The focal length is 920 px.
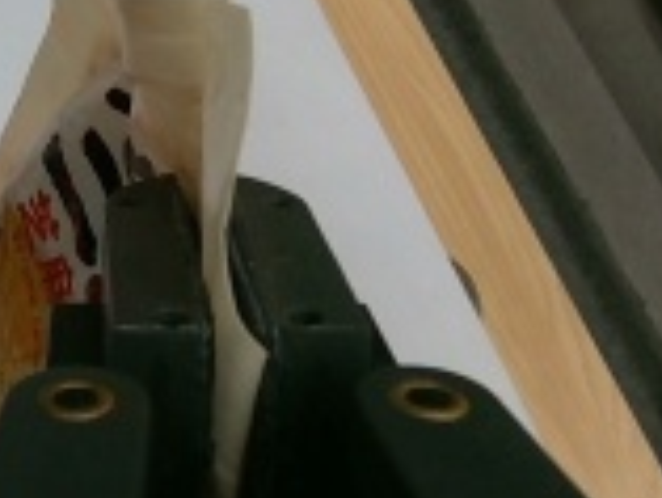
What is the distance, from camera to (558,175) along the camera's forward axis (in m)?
1.530

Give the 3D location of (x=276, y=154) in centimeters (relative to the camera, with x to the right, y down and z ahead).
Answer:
(-2.6, -4.4, 42.9)

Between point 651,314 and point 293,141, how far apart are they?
1.213 meters

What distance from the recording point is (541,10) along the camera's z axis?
1651 mm

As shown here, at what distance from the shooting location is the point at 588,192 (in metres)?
1.555

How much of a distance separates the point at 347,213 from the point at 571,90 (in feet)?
4.132

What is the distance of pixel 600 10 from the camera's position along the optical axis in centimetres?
174.0

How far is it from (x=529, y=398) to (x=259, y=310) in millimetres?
431

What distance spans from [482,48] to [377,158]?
112.4 centimetres

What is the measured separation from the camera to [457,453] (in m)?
0.069

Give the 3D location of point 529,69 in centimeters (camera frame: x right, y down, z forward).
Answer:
(30.8, -29.3, 157.8)

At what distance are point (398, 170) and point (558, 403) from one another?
0.146 metres

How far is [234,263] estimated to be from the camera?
0.303ft

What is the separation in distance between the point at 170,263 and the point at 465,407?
3.0cm

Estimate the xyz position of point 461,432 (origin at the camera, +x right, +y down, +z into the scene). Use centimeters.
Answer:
(0.9, 1.3, 7.2)

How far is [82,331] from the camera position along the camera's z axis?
0.283ft

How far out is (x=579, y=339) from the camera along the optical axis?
533 mm

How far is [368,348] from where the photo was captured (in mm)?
82
